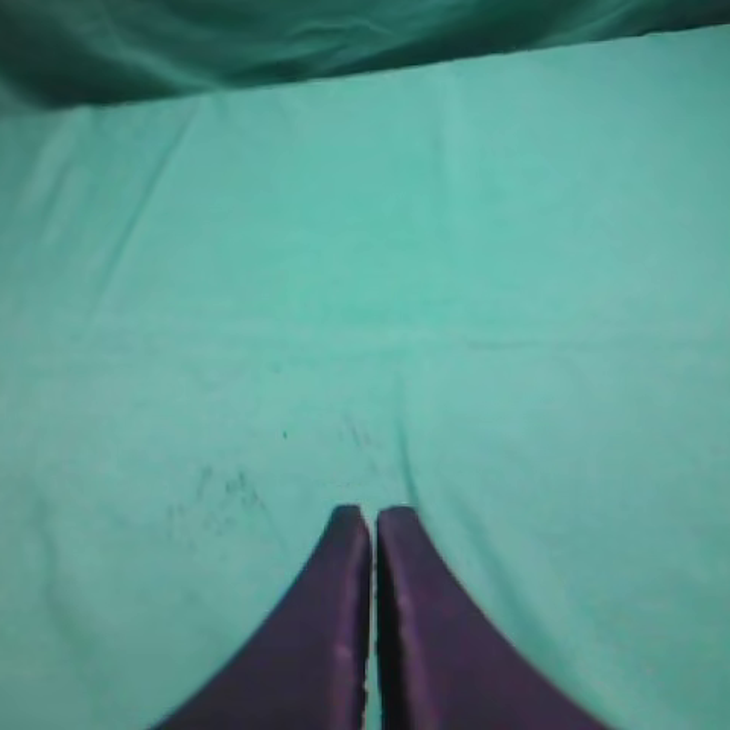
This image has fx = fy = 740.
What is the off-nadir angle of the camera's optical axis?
45°
